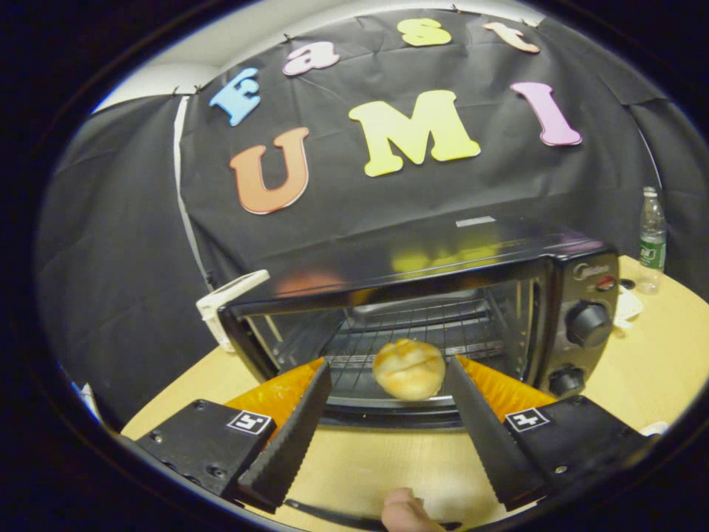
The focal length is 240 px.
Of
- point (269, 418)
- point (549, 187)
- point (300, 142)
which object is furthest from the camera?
point (300, 142)

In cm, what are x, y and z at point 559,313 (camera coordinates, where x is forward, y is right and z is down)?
(11.7, 14.3, 3.8)

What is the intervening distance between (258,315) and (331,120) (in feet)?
2.379

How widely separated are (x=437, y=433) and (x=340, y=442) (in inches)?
4.61

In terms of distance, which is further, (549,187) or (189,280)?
(189,280)

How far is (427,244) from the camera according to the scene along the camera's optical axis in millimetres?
613

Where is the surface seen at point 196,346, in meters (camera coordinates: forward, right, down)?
(0.705, -0.617, 0.338)

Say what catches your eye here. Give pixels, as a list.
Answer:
- wooden table [657,369]
- water bottle [653,237]
- black electric oven [428,258]
- round golden bun [408,369]

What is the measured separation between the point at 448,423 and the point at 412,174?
640mm

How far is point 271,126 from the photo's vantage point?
66.3 cm

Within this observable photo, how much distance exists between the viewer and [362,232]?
2.143 ft

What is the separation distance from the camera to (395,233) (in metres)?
0.628

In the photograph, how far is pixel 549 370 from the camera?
134mm

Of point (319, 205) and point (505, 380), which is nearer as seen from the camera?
point (505, 380)

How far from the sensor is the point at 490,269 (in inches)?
4.96

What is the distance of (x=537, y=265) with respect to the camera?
11.8cm

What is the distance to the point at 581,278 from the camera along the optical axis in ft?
0.333

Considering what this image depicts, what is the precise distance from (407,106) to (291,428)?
32.35 inches
